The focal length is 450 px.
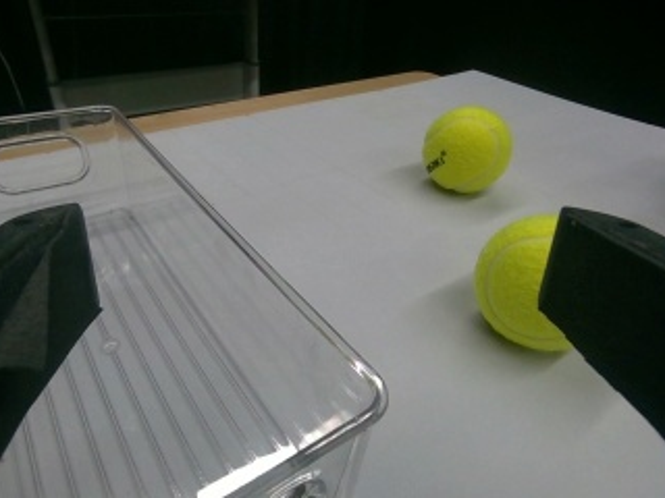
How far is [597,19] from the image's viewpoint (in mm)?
778

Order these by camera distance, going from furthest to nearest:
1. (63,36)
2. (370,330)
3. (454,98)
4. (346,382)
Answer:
(63,36) → (454,98) → (370,330) → (346,382)

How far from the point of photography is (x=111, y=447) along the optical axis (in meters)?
0.168

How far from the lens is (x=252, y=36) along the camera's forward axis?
1.688 m

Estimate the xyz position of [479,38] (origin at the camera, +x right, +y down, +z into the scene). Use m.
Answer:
(0.326, -0.473, 1.035)

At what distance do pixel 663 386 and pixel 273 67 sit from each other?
1904 millimetres

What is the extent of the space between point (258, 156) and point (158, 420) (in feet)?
0.876

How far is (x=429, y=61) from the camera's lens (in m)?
1.224

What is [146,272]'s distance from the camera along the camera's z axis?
0.836ft

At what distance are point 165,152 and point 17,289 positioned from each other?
14.04 inches

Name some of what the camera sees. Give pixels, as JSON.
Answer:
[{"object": "clear plastic bin", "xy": [158, 343]}]

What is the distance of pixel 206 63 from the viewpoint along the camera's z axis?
1652 mm

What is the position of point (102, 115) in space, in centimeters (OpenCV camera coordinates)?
(-13.7, -8.0, 25.8)

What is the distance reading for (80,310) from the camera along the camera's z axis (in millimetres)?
77

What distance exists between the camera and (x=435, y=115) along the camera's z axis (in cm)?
53.8

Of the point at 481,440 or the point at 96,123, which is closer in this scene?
the point at 481,440

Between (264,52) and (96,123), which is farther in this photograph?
(264,52)

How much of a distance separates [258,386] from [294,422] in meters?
0.023
